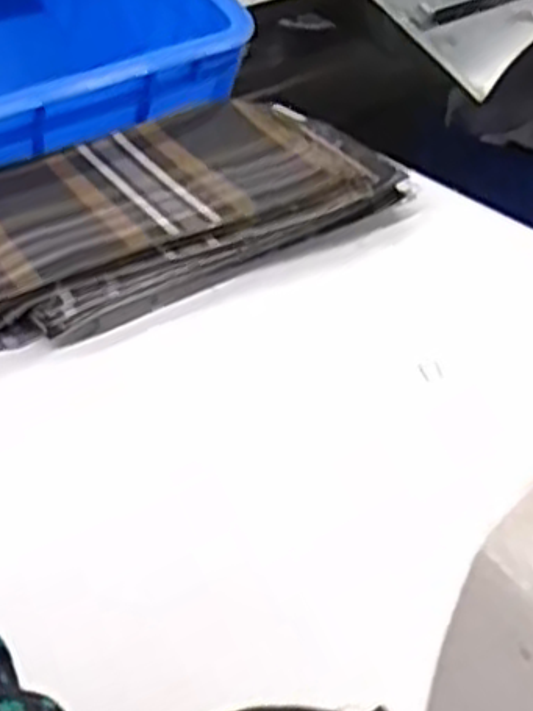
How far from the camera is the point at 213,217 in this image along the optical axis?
592 millimetres

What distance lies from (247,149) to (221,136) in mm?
31

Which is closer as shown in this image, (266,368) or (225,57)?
(266,368)

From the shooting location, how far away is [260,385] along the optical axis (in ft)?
1.936

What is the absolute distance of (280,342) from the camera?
0.595 m

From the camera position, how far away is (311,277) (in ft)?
2.007

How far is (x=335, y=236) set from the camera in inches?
24.57

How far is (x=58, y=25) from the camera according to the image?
975 mm

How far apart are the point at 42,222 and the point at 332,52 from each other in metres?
1.582

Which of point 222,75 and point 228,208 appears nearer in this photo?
point 228,208

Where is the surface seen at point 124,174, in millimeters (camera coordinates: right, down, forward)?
(-93, -120, 651)

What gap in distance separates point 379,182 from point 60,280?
0.219 m

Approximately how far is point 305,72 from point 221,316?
5.246 feet

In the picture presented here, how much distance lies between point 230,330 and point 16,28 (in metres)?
0.543

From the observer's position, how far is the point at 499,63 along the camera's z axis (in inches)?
43.79

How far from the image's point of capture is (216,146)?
67.4cm

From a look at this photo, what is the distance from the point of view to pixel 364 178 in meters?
0.627

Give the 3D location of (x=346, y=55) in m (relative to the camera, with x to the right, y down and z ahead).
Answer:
(0.168, -0.628, 2.070)

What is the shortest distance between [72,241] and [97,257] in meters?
0.025

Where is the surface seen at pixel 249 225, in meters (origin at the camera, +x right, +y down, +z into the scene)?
(-0.010, -0.079, 0.605)
